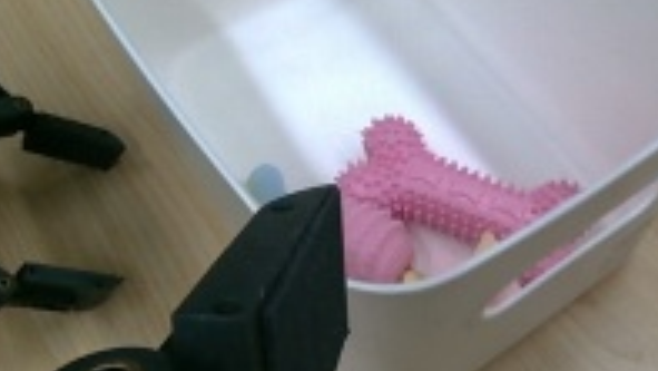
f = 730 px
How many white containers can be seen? One.
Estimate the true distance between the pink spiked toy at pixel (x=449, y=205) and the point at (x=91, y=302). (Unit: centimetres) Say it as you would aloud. Sixteen centimetres
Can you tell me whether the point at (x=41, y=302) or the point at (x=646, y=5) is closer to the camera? The point at (x=646, y=5)
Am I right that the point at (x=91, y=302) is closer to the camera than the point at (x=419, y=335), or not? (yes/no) No
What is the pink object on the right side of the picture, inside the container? A spiky bone-shaped toy.
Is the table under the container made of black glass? No, it looks like light wood.
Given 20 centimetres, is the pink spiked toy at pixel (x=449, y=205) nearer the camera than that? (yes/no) No
